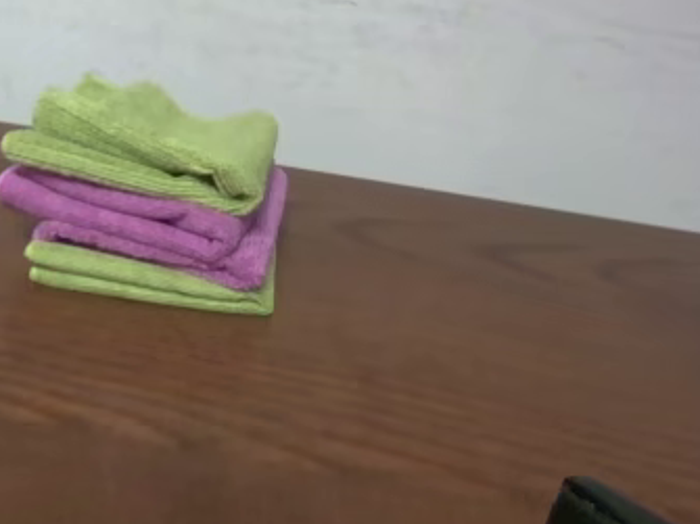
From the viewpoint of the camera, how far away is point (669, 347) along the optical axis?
19.42 inches

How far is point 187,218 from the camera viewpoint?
0.381 metres

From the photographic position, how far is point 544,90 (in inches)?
25.29

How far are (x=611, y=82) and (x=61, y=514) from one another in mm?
571

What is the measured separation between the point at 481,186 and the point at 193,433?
1.431 feet

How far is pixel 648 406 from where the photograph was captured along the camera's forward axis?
1.407ft

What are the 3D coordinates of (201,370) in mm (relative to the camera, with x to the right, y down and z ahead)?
(-82, 60, 366)

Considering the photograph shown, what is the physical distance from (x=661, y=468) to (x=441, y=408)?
4.50 inches

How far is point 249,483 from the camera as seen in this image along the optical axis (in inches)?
12.10

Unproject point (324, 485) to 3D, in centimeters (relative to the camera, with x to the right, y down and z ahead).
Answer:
(-1.3, 10.4, 31.8)

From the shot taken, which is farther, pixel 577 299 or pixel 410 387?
pixel 577 299

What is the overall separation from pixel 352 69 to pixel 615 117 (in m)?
0.238

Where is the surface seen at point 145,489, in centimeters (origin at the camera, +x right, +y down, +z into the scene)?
(-9.1, 10.1, 28.9)

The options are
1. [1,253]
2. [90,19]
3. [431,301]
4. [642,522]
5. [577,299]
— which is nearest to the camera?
[642,522]

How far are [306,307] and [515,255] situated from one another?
0.203 metres

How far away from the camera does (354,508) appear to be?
0.310 m

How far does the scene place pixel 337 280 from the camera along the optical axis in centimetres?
47.6

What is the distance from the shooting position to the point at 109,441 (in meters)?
0.306

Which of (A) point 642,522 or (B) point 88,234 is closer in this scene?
(A) point 642,522

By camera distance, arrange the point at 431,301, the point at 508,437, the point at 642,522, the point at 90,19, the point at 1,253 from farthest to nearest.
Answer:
the point at 90,19
the point at 431,301
the point at 1,253
the point at 508,437
the point at 642,522

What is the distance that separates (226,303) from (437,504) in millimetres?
166

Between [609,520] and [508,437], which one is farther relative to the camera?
[508,437]

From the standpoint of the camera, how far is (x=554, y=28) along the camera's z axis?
0.618 m
